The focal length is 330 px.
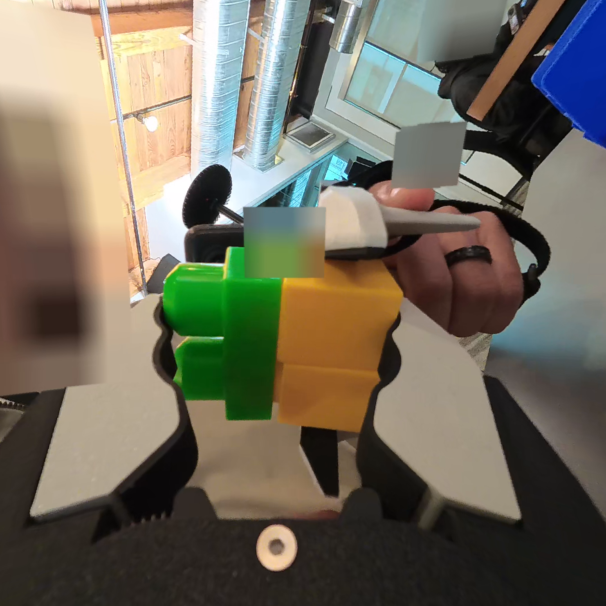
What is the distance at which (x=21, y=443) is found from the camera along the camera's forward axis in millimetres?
63

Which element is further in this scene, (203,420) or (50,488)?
(203,420)

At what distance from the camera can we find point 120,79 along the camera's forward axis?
2.691 m

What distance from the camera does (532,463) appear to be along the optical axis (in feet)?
0.219

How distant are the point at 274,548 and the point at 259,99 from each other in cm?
403.9

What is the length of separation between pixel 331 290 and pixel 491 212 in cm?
13.7

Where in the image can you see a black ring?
(468,256)

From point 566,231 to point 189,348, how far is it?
14.05 inches

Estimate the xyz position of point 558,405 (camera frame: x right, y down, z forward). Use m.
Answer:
(0.133, 0.055, 0.182)

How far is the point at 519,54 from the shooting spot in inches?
22.06

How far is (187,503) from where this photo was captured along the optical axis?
54 millimetres

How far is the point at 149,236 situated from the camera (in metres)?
3.746

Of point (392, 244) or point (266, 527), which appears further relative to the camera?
point (392, 244)

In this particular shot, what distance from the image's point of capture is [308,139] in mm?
4725

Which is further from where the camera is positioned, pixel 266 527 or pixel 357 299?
pixel 357 299

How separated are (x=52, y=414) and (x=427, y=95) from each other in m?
5.521

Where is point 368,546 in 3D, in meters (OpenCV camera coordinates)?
(0.009, 0.037, 0.048)

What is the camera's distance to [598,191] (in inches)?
12.58
